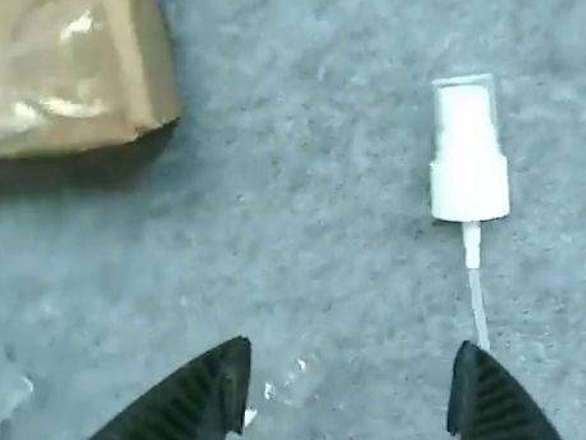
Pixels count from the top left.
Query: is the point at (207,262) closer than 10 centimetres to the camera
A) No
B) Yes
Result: A
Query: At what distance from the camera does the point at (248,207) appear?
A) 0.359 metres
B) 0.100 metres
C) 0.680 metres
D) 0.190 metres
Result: D
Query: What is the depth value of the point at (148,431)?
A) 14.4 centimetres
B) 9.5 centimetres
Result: B
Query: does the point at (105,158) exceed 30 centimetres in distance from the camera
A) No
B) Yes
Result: A
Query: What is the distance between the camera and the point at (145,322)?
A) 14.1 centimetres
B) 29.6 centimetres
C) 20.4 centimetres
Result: C
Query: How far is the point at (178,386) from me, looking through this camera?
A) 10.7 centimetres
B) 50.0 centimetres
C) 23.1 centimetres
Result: A
